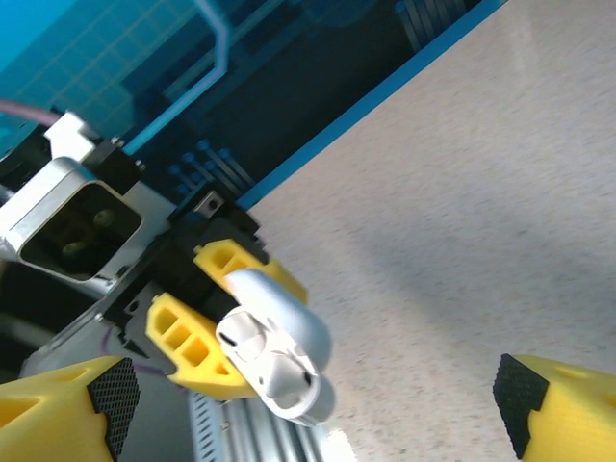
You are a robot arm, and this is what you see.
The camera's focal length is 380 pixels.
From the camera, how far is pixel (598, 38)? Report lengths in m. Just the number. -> 0.509
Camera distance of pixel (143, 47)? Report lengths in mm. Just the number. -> 599
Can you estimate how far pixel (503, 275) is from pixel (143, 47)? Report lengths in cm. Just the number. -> 61.7
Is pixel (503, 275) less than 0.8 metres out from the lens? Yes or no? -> Yes
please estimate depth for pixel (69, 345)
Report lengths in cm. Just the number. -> 80.6
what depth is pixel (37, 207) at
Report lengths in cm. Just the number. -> 14.2
